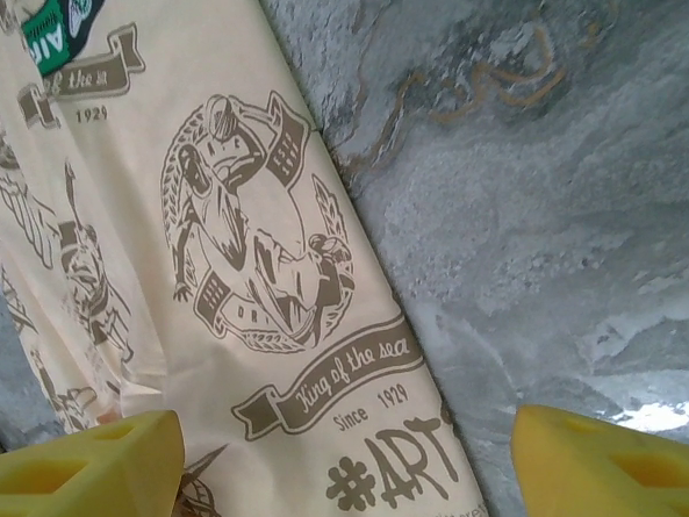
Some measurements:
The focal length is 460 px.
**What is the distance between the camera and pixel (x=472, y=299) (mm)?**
I'd say 146 mm.

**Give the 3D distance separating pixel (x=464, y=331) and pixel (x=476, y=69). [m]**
My estimate is 0.081 m.

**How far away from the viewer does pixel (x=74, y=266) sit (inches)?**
12.1 in, roughly.

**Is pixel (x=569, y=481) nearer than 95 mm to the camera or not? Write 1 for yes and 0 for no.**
1

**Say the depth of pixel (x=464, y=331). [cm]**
It's about 15.1 cm away.

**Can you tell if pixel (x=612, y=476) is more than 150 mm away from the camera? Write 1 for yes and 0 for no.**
0

